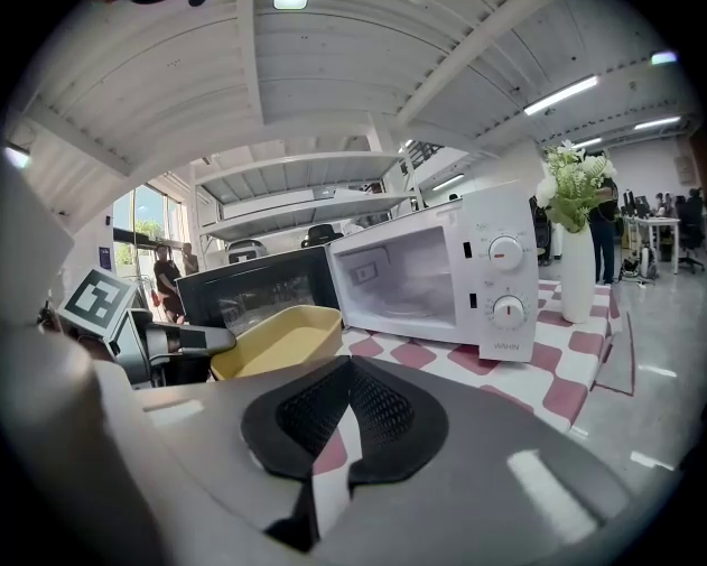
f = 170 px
Query: Measure pixel 307,287 to the container at 282,336, straight line. No need to be exact.
Result: 184 millimetres.
Query: Measure pixel 391,297 to pixel 337,274, straight line. No need to be exact.
Result: 201 millimetres.
Query: Measure pixel 335,283 to pixel 301,223, straight line. No need to be exact.
Result: 1427 millimetres.
Query: Measure pixel 439,300 to pixel 401,411, straight line. No need to be exact.
Result: 382 millimetres.
Query: Next: pixel 439,300 or the container at 282,336, which is closer to the camera?
Result: The container at 282,336.
Query: Estimate how far from the lens pixel 401,411 is. No need to be exact.
Result: 63 millimetres.
Query: How much more remote from the camera is pixel 391,297 than pixel 335,283? No need to be exact.
Result: 90 millimetres.
Query: Which is the more faraway one, pixel 307,287 or pixel 301,223?
Result: Pixel 301,223.
